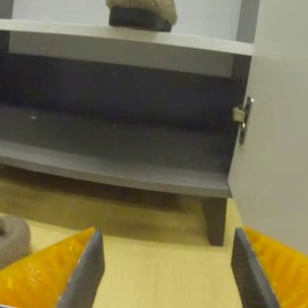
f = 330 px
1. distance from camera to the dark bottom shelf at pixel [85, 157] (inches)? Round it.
17 inches
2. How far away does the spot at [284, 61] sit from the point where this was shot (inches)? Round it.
10 inches
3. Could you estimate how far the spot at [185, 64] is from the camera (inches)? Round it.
24 inches
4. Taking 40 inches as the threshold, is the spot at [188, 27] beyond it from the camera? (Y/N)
N
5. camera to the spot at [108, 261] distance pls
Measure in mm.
411 millimeters
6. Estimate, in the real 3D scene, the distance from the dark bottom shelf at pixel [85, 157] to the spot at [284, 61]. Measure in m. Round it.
0.29 meters
